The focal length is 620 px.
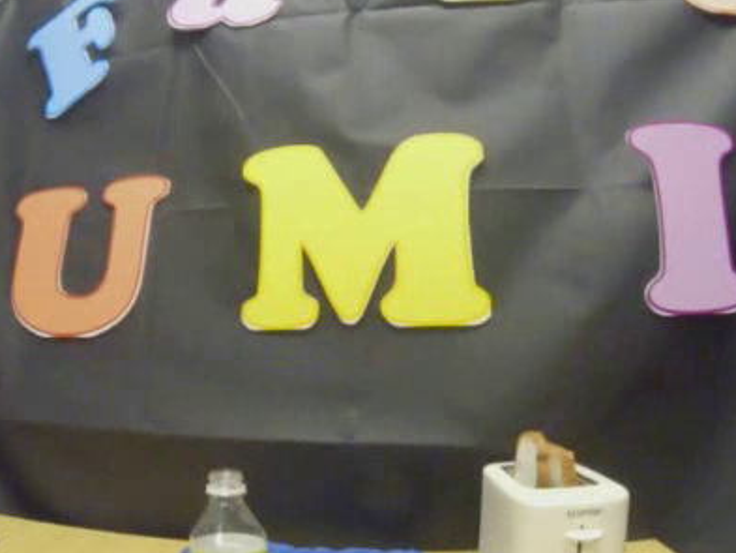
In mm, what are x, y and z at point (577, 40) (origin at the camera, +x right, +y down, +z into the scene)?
(330, -438, 852)

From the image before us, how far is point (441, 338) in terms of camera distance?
77.2 centimetres

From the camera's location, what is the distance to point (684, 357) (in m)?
0.69

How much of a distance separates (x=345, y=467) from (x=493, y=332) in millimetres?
282

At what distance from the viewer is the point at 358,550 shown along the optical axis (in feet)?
2.25

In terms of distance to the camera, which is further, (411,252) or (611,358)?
(411,252)

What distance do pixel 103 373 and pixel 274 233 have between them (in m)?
0.37

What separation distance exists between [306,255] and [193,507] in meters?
0.45

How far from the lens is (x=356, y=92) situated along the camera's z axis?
91.7cm

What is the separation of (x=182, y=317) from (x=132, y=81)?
576mm

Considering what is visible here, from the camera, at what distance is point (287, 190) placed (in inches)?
35.04

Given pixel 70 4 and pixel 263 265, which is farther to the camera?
pixel 70 4

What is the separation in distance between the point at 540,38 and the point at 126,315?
2.729 ft

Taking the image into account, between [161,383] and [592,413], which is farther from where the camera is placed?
[161,383]

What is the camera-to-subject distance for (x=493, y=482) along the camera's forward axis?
0.61m

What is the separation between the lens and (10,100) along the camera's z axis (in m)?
1.17

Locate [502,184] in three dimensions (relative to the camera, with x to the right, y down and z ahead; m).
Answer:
(0.185, -0.147, 0.811)

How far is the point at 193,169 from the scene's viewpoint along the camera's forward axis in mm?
955

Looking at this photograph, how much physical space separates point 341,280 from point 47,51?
101.9 cm

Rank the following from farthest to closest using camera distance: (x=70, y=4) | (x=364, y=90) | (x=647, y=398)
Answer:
(x=70, y=4) > (x=364, y=90) > (x=647, y=398)

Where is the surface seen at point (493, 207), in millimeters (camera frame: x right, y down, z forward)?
(170, -110, 804)

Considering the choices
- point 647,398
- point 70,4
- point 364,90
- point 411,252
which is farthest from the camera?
point 70,4

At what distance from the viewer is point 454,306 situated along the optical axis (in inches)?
30.64
